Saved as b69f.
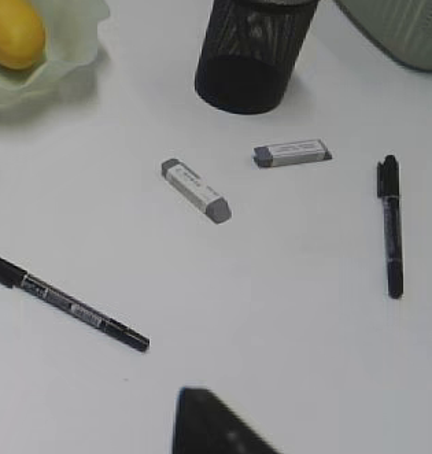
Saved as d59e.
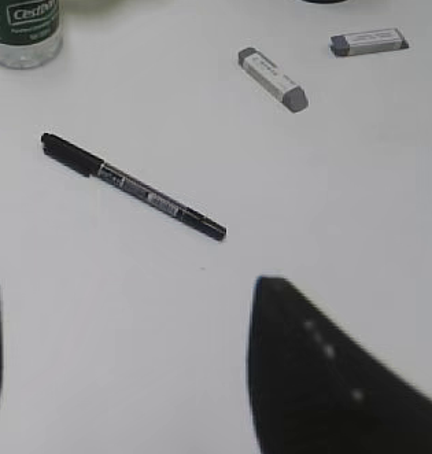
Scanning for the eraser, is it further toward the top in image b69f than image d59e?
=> no
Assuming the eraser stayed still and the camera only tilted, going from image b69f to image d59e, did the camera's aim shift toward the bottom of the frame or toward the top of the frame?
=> toward the bottom of the frame
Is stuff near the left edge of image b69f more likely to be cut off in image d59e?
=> no
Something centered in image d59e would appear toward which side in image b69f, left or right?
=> left
